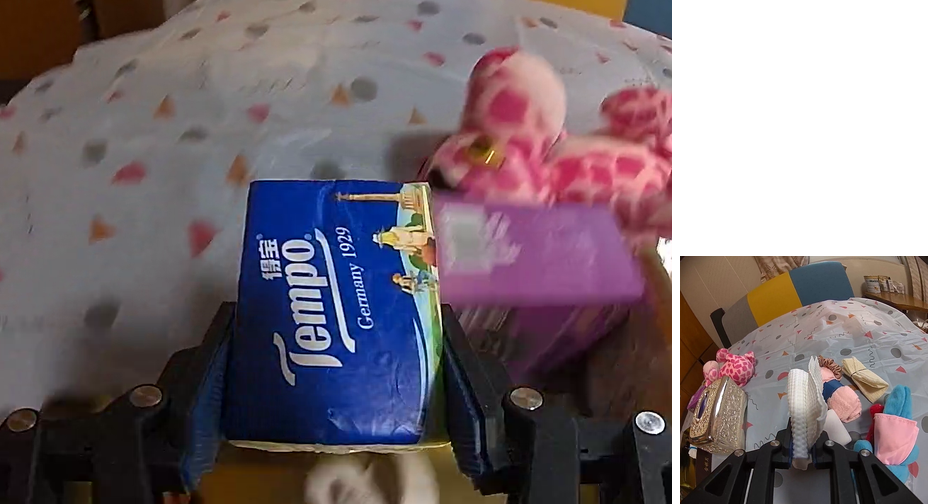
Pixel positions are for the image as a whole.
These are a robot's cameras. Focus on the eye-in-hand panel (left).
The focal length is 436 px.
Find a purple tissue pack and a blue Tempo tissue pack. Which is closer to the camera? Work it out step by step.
Purple tissue pack: at (536, 264), depth ≈ 17.9 cm
Blue Tempo tissue pack: at (339, 306), depth ≈ 10.3 cm
Comparison: 10.3 < 17.9
Answer: blue Tempo tissue pack
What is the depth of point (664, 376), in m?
0.15
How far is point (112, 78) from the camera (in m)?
0.49
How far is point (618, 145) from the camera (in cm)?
26.8
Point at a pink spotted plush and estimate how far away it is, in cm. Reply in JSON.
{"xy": [572, 150], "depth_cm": 28.0}
